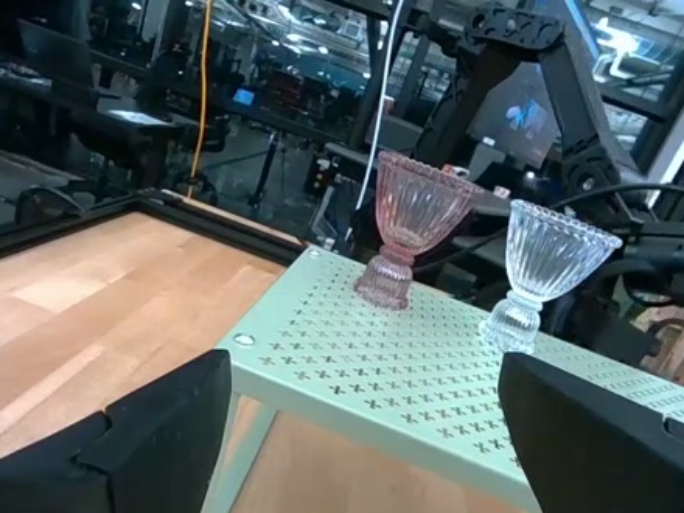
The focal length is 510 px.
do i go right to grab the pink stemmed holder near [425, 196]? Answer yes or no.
Yes.

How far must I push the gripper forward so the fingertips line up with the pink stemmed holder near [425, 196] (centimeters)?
19.6 centimeters.

